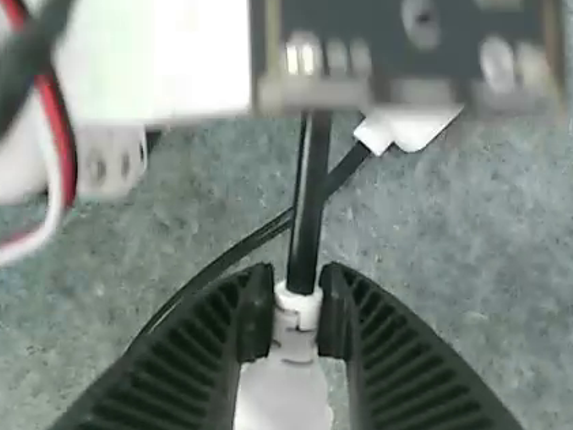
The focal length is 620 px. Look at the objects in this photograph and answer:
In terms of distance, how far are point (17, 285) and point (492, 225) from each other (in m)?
0.158

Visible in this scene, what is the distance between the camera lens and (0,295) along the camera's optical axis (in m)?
0.208

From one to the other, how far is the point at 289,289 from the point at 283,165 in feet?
0.296

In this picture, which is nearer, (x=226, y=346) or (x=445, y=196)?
(x=226, y=346)

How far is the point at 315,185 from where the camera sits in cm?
11.9

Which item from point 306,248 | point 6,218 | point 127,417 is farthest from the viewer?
point 6,218

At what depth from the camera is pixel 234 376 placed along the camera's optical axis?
10.4 centimetres

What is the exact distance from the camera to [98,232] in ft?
0.680

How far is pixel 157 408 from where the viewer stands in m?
0.091

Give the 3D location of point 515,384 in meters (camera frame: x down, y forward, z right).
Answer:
(0.058, 0.211, 0.078)

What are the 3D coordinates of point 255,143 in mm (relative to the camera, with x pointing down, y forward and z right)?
(-24, 207, -11)

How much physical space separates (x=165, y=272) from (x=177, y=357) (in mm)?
111

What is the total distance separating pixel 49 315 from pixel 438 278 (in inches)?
5.08

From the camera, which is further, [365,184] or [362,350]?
[365,184]

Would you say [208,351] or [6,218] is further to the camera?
[6,218]

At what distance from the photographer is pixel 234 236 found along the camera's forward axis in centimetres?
20.8

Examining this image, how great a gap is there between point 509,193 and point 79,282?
0.481 feet

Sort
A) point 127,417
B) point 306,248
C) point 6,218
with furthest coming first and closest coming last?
1. point 6,218
2. point 306,248
3. point 127,417

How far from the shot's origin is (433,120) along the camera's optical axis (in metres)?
0.193

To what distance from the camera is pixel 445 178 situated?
0.684 feet

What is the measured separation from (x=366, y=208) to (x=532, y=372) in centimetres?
7.9

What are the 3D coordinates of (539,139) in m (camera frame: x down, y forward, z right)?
(-0.026, 0.208, 0.087)

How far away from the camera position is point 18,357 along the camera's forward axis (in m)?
0.209
